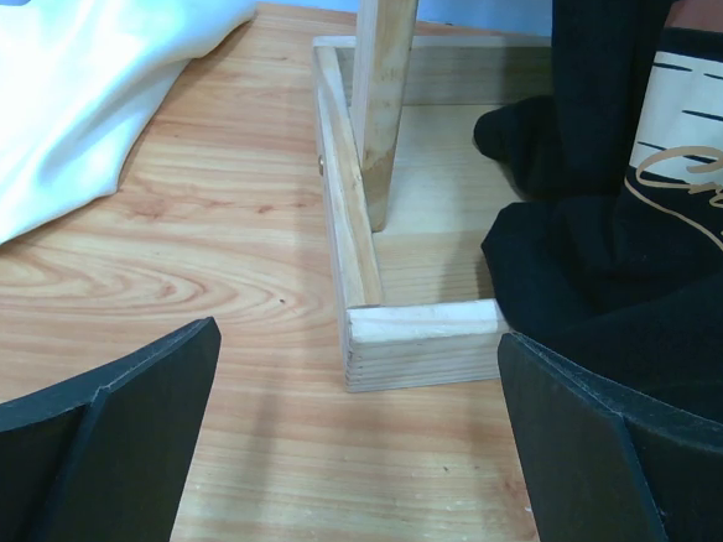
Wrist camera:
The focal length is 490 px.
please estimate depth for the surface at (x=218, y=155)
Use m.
0.327 m
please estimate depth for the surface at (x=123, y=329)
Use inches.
9.6 in
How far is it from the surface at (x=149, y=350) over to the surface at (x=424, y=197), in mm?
227 mm
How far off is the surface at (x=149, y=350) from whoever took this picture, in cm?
11.4 cm
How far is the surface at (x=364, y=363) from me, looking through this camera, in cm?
21.0 cm
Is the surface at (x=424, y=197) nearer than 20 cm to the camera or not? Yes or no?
no
